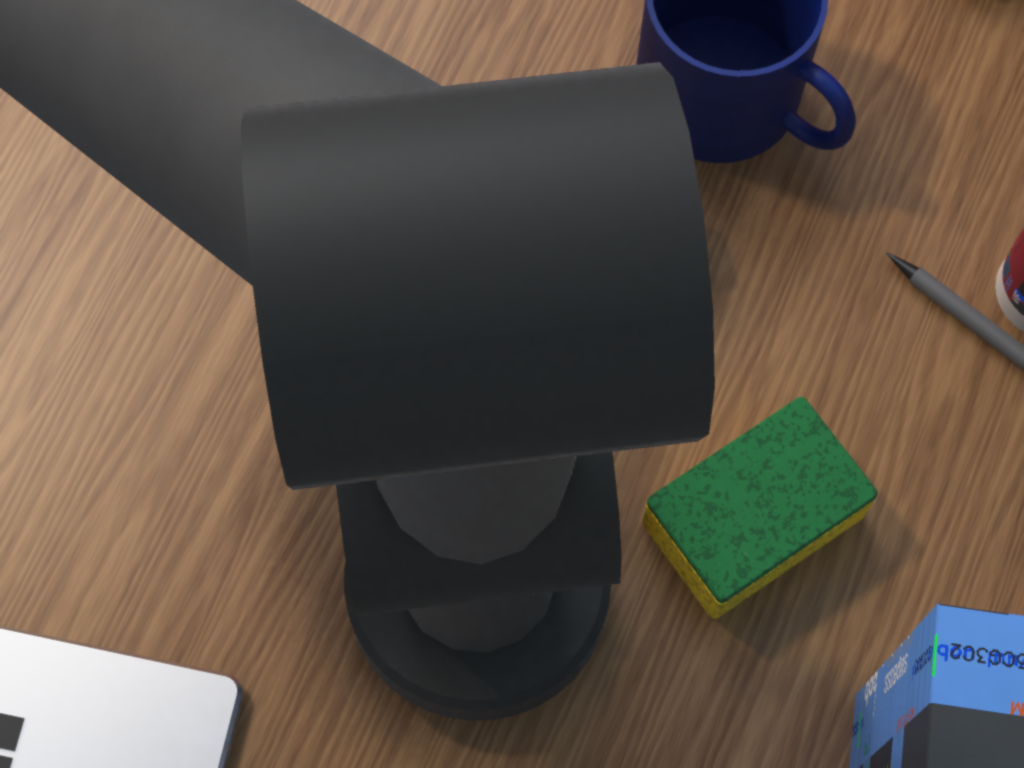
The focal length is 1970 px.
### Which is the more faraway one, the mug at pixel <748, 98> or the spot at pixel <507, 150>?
the mug at pixel <748, 98>

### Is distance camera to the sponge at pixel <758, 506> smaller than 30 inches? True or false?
false

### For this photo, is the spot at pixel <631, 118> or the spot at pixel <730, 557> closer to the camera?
the spot at pixel <631, 118>

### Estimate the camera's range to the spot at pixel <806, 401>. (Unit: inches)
~37.5 inches

